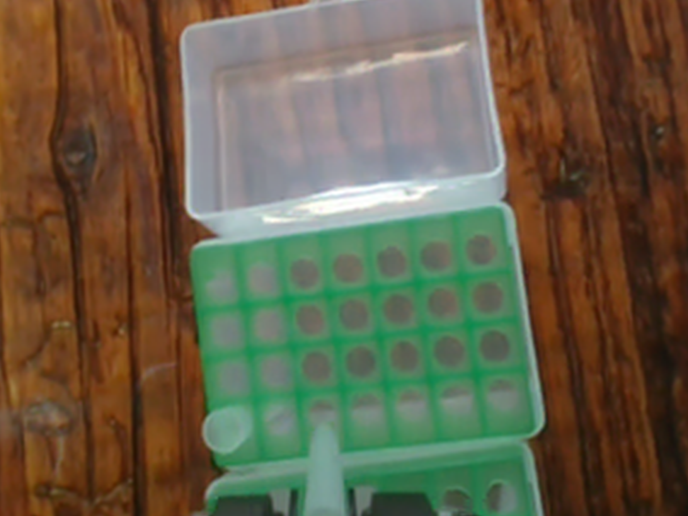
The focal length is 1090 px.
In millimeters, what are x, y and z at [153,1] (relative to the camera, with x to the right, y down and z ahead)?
(-97, -131, 555)

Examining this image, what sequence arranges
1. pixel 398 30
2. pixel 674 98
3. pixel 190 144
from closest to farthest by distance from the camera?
1. pixel 190 144
2. pixel 398 30
3. pixel 674 98

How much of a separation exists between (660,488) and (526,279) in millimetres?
116

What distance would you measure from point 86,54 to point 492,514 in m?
0.316

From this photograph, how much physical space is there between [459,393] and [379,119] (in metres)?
0.180

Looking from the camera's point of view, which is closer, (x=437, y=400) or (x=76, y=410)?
(x=437, y=400)

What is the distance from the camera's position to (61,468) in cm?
57.5

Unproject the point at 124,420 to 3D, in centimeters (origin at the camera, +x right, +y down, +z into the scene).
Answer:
(-11.3, 8.3, 56.8)

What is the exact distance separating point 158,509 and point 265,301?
0.199 meters

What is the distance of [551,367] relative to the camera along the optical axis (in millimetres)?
532

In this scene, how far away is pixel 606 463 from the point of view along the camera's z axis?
530mm

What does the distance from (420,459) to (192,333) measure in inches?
7.48

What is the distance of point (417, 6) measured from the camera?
1.513ft

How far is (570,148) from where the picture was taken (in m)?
0.526

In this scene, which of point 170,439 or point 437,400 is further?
point 170,439

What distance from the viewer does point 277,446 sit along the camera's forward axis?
41.2 centimetres

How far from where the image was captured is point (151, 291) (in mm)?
563

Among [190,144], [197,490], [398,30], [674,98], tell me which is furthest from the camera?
[197,490]

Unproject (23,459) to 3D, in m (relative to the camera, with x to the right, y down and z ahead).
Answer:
(-0.168, 0.105, 0.578)

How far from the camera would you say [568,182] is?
52.7 centimetres

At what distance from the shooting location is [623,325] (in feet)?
1.725

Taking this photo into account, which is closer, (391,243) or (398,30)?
(391,243)

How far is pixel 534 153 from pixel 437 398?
170 millimetres
